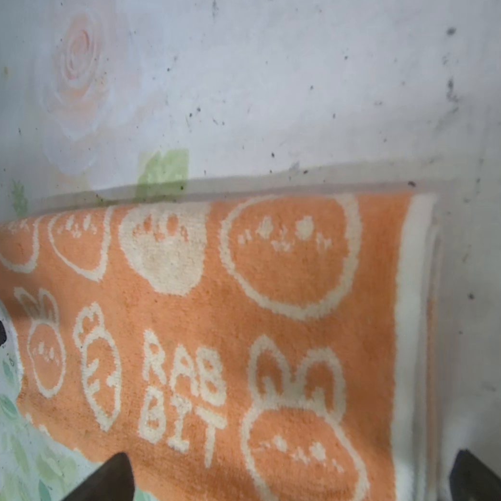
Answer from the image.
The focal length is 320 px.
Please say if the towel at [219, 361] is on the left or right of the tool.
left
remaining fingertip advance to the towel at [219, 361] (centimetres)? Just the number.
4.0
